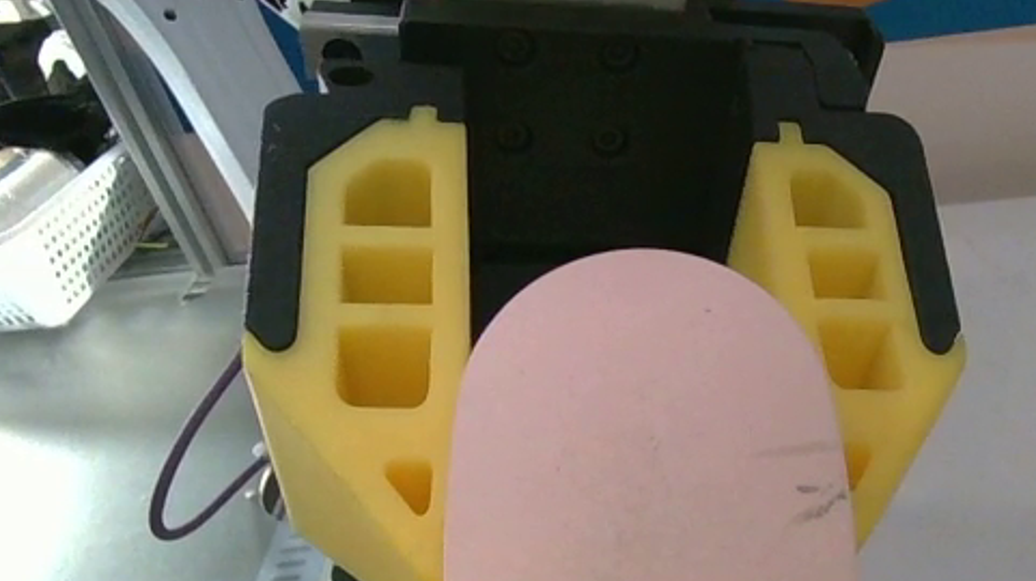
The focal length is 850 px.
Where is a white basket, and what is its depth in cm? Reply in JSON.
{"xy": [31, 276], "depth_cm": 68.4}
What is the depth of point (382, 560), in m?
0.092
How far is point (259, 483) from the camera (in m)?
0.564
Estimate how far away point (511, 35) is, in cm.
12.5
